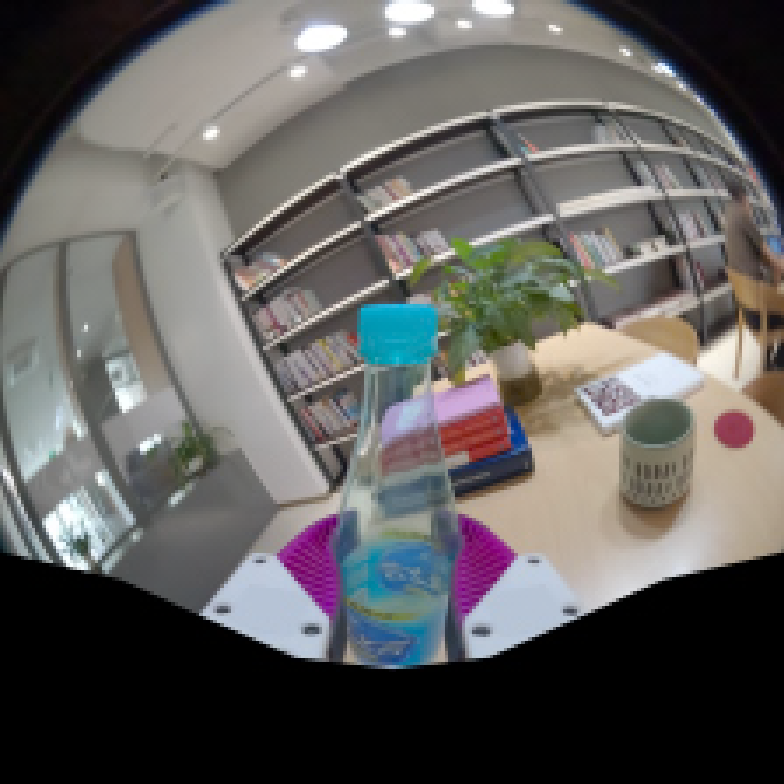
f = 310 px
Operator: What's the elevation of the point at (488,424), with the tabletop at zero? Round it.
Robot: 0.09 m
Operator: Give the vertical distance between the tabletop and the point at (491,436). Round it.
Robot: 0.07 m
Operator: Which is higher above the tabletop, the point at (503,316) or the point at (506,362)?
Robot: the point at (503,316)
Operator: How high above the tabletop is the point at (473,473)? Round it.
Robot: 0.03 m
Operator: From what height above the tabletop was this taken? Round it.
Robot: 0.28 m
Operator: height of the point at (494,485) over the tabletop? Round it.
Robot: 0.00 m
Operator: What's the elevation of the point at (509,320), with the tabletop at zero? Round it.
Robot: 0.19 m
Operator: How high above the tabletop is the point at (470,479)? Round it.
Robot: 0.03 m
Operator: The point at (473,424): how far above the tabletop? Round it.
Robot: 0.10 m
